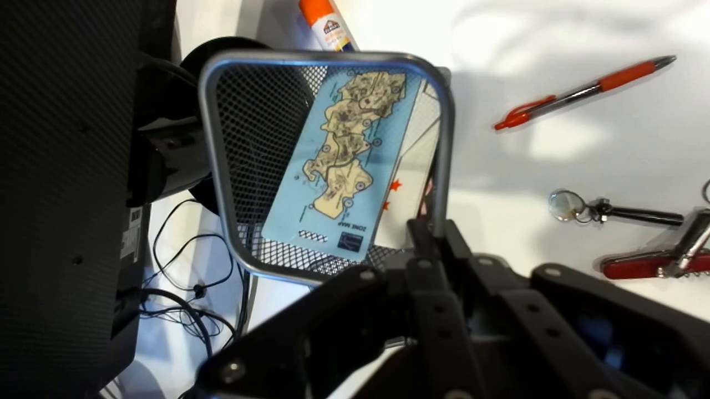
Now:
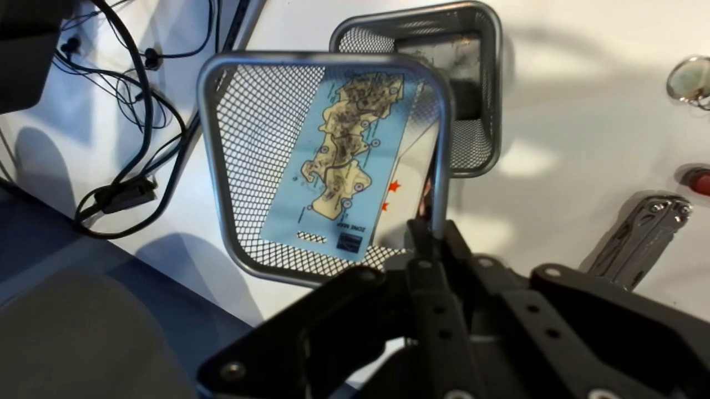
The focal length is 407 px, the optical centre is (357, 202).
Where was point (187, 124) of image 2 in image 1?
[235, 325]
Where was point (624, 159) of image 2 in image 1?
hidden
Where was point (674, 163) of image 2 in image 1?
[587, 260]
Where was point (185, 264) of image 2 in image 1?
out of view
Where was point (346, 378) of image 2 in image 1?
on the gripper
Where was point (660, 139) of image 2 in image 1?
[567, 246]
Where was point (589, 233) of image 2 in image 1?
hidden
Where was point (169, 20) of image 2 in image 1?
[203, 263]
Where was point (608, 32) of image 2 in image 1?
[492, 191]
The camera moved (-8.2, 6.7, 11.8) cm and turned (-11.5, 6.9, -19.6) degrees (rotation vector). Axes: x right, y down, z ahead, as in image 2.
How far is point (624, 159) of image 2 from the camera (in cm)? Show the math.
Match in image 1: hidden, so can't triangulate
Depth ~ 31.4 cm
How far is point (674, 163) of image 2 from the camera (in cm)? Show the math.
Match in image 1: (587, 260)
Lens distortion: small
With the camera's turn undone = (587, 260) rotated by (11.5, -6.9, 19.6) degrees = (506, 239)
Disparity in x = 506 - 674 = -168 px
Pixels from centre = 506 - 357 = 149 px
Depth = (focal length * move right - pixels from centre * move ahead) / disparity = (407 * (-8.2) - 149 * 11.8) / (-168) = (-3337.4 - 1758.2) / (-168) = -5095.6 / (-168) = 30.3 cm
